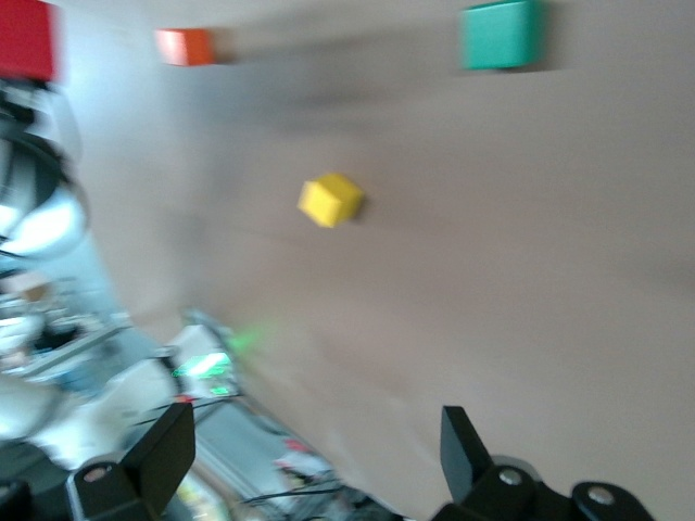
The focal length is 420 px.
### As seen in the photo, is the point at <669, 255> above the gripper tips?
Yes.

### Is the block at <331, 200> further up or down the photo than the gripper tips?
Up.

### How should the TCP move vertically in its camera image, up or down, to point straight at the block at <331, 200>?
Up.

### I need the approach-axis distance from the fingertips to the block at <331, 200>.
394 mm.

